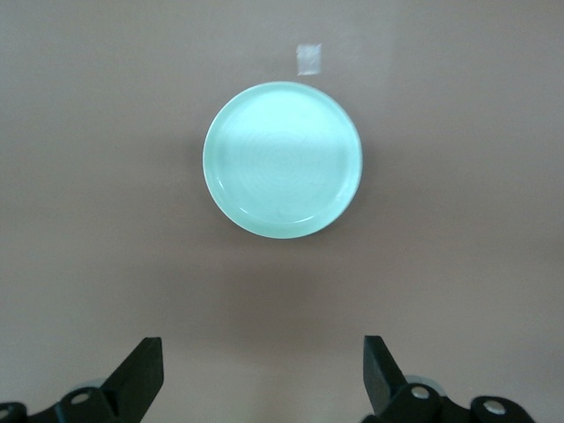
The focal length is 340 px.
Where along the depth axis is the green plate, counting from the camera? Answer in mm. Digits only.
408
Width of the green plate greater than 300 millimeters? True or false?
False
